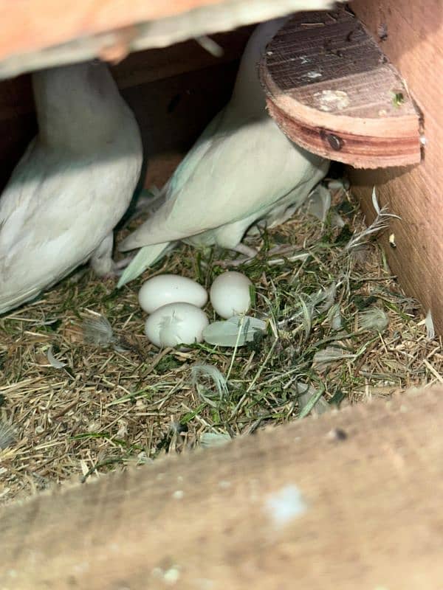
Looking at the picture, what's the actual width of the small downy feather at [234, 331]? I need it in metres.

0.017 m

Tell me the actual length of the small downy feather at [234, 331]. I need it in metres.

0.035 m

From where this photo was taken, how far away is the wooden plank at [340, 93]? I need it in metres.

0.411 m

Longest visible extent of the white egg at [170, 292]? I need it in metres.

0.038 m

How far away does the small downy feather at [234, 331] sit from the point where this was shot? I need it in metres.

0.496 m

